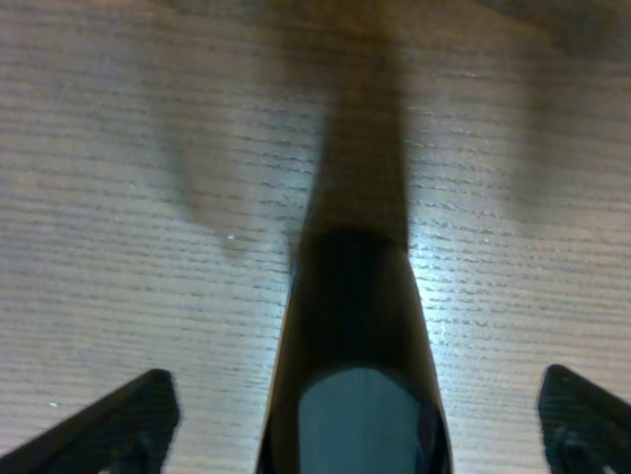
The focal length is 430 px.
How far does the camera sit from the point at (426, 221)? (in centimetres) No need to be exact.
Estimated at 11 centimetres.

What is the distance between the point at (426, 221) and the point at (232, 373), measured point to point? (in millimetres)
About 84 millimetres apart.

